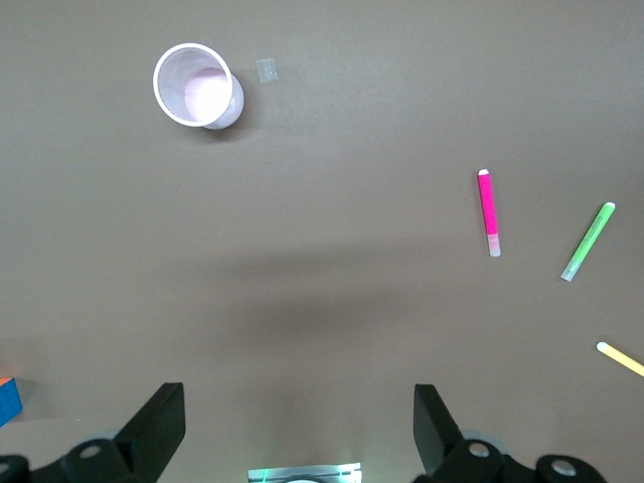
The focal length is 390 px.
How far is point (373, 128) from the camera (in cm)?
55.0
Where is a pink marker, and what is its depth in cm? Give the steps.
Position in the image: (484, 175)
Edge pixels: (483, 169), (496, 255)
Size in the image = √((496 - 483)² + (255 - 169)²) = 87 px
Actual size ≈ 13.4 cm
Depth = focal length · actual size / size in the image = 390 · 13.4 / 87 = 60.1 cm
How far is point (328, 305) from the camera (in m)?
0.606
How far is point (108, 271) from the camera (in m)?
0.583
